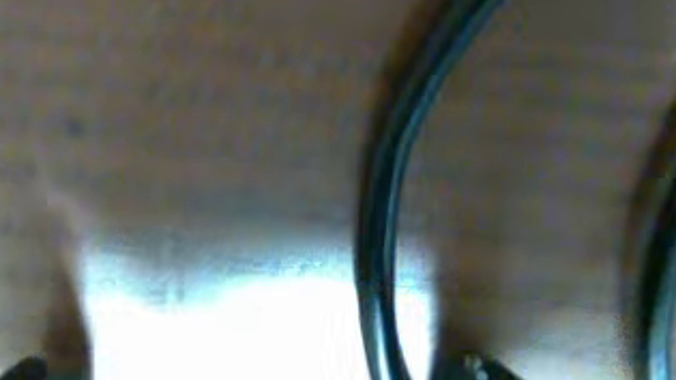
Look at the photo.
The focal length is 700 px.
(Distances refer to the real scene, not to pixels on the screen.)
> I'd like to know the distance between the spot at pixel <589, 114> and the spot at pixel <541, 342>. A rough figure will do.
About 3 cm, straight-line.
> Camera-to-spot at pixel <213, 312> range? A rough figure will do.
That's 9 cm.
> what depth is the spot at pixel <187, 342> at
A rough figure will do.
About 9 cm from the camera.
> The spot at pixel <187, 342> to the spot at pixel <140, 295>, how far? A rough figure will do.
roughly 1 cm
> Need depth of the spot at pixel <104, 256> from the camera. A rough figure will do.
Looks like 9 cm.
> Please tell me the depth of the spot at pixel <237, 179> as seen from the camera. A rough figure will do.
Roughly 8 cm.
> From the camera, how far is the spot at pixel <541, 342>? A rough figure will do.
10 cm or so.
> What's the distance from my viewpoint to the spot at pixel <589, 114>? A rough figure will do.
Its depth is about 8 cm.
